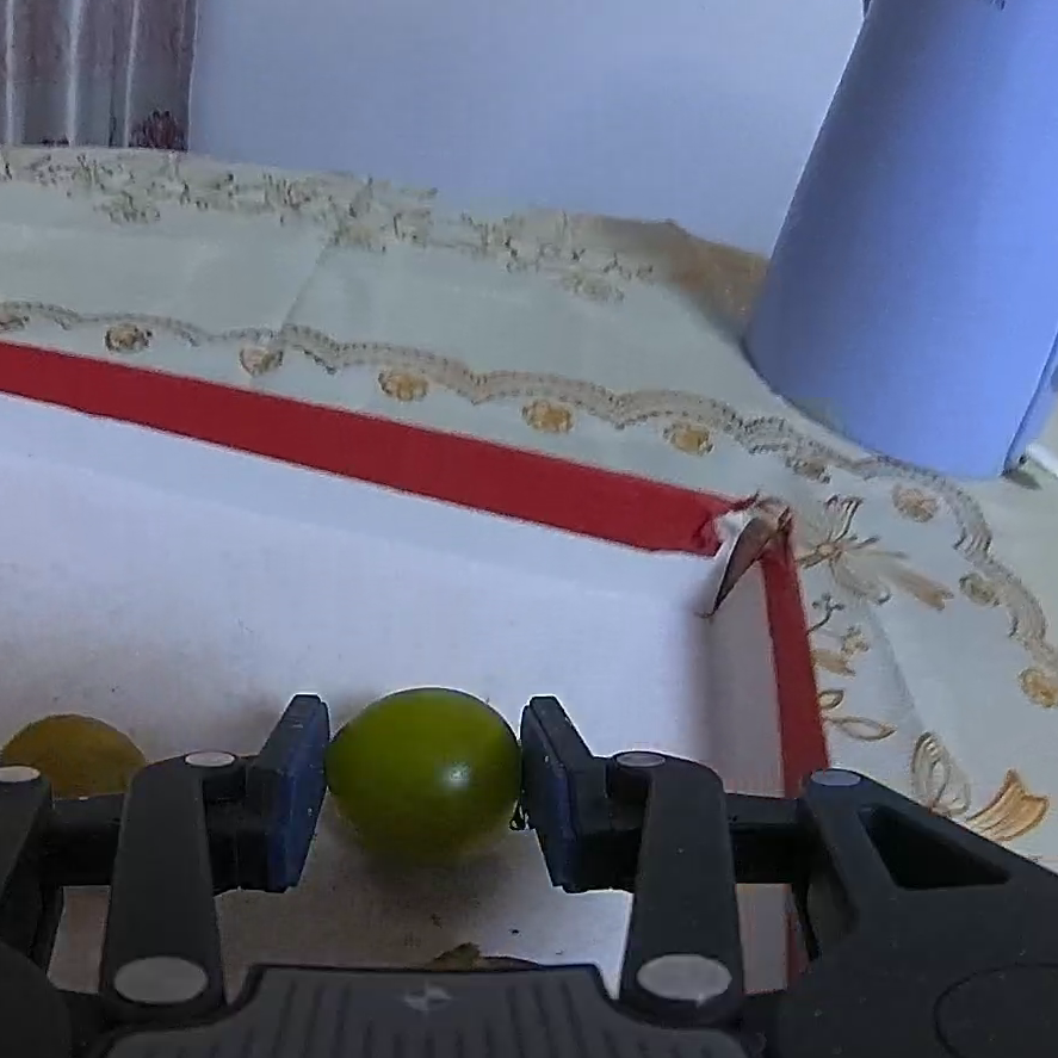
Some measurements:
Operator: If they were exactly equal in size, which would fill more of the frame: the brown longan or the light blue kettle?
A: the light blue kettle
B: the brown longan
Robot: B
Operator: With y measured upward from the image's bottom edge, is the y of the brown longan less than the y of the light blue kettle?
A: no
B: yes
Robot: B
Operator: When the brown longan and the green tomato at [425, 771] are slid together sideways, which edge of the brown longan makes contact, right or left?
A: right
B: left
Robot: A
Operator: Which would survive longer if the image were gradually cropped from the left: the green tomato at [425, 771] or the light blue kettle?
A: the green tomato
B: the light blue kettle
Robot: B
Operator: Which of the light blue kettle or the green tomato at [425, 771] survives longer if the picture is cropped upward from its bottom?
A: the green tomato
B: the light blue kettle
Robot: B
Operator: Want the brown longan closer to the image centre? Push it from which side, left or right?
A: right
B: left
Robot: B
